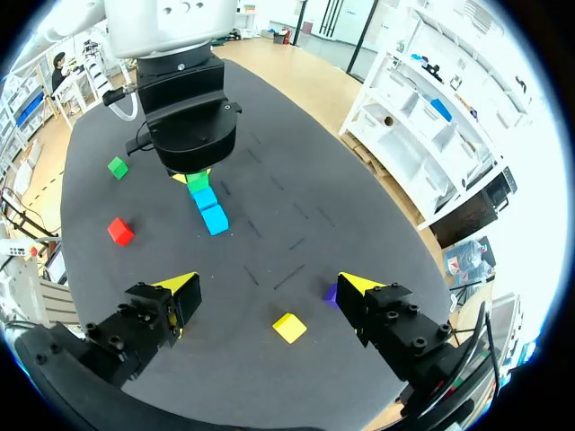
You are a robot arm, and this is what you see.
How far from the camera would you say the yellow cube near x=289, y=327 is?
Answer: Approximately 20.5 cm.
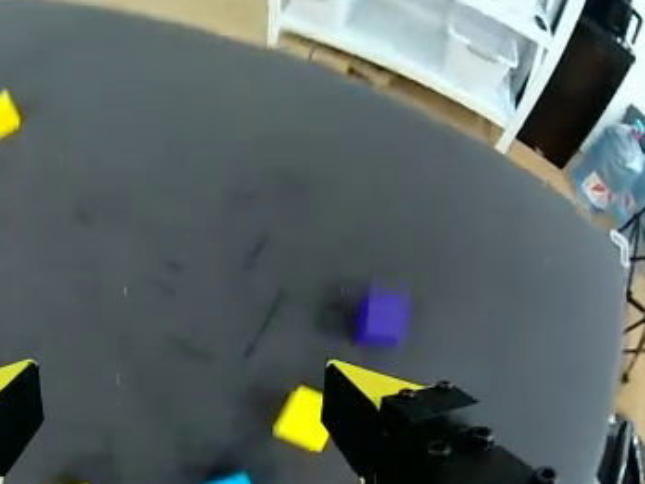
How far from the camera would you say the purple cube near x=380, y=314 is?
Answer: Approximately 25.8 cm.
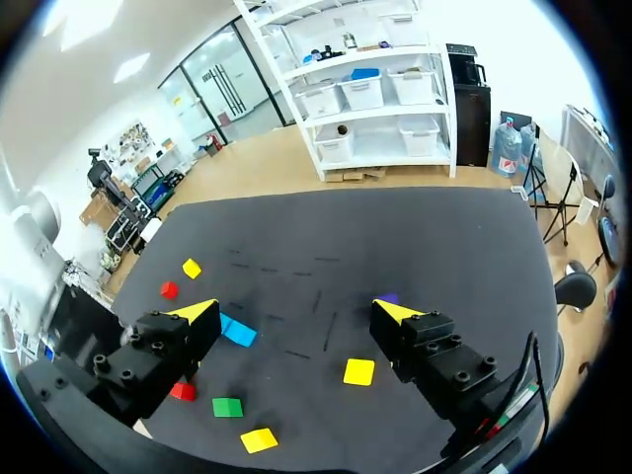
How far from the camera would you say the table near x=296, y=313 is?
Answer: Approximately 29.8 cm.
